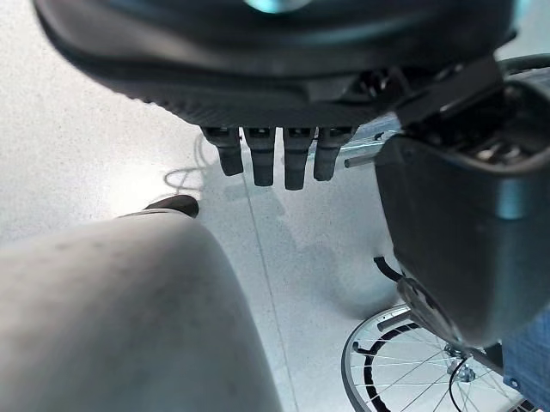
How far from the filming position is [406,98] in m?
0.056

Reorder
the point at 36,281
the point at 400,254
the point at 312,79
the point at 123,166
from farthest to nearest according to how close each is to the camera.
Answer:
the point at 123,166 → the point at 36,281 → the point at 400,254 → the point at 312,79

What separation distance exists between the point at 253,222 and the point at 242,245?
0.191 feet

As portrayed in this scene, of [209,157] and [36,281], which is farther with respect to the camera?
[209,157]

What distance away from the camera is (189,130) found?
1.795 ft

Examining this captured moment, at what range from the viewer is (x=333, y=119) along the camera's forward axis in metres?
0.071

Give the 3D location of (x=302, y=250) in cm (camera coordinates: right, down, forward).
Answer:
(3.7, 8.9, 63.1)

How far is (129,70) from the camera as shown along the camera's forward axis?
50mm

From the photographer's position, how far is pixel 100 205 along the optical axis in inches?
20.66

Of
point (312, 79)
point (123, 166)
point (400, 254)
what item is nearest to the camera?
point (312, 79)

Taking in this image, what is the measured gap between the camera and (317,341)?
2.159ft

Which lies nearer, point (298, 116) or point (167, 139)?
point (298, 116)

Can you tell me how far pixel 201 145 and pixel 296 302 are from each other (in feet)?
1.392

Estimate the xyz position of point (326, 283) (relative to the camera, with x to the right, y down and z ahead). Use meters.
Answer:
(0.097, 0.177, 0.657)

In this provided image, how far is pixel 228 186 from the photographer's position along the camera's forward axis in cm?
57.0

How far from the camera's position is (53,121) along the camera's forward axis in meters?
0.492

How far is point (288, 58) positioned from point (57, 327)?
0.422 ft

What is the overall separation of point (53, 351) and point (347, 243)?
62.3cm

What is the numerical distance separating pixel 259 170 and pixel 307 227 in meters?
0.480

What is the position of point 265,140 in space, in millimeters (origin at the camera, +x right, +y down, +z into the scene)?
(-11, -36, 126)

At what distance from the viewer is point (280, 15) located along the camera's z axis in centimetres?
4.1

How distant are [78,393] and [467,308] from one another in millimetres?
126

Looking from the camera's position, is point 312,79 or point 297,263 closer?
point 312,79
